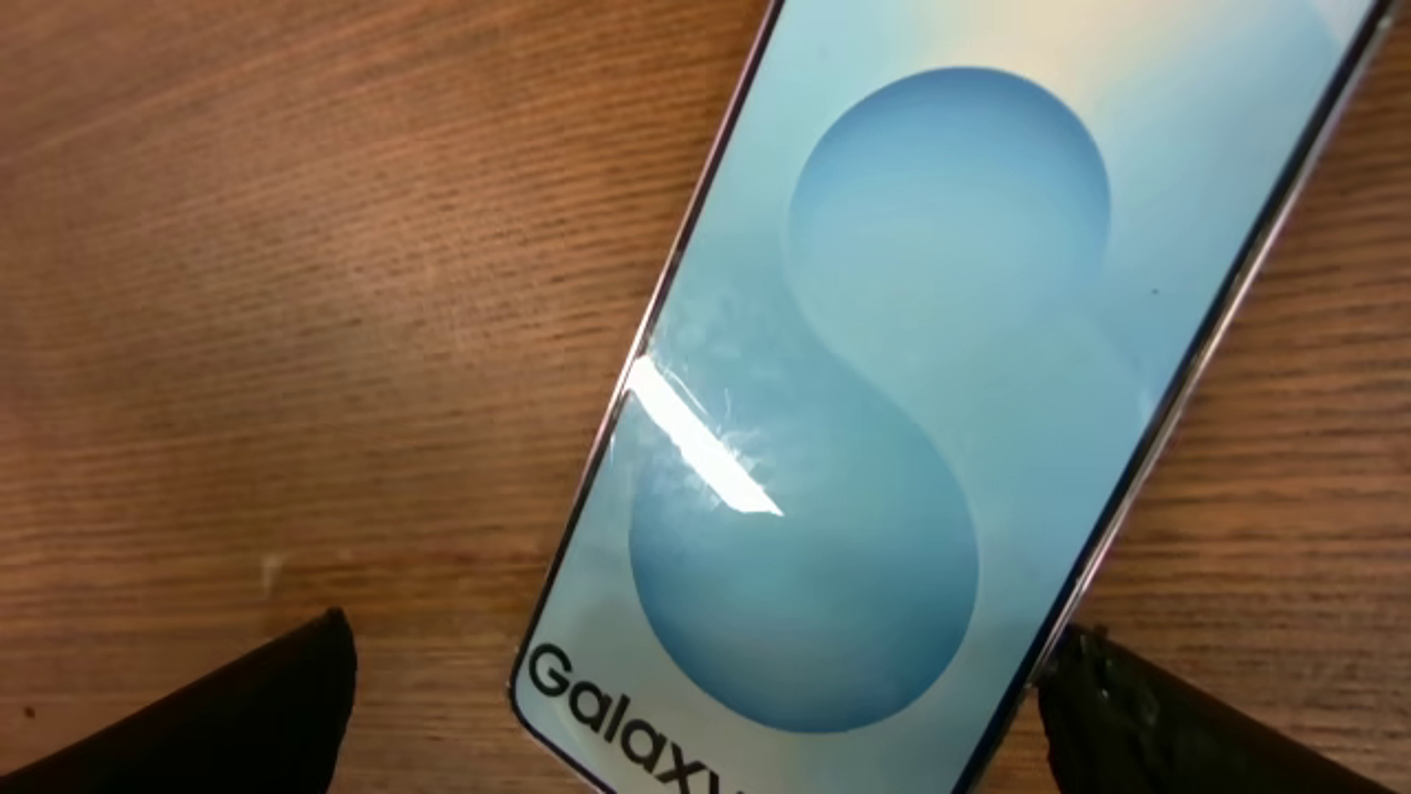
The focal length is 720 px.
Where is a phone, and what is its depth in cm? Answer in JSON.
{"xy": [1006, 173], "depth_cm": 9.2}
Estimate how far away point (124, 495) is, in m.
0.155
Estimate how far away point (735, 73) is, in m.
0.114
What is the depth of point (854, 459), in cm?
9.9
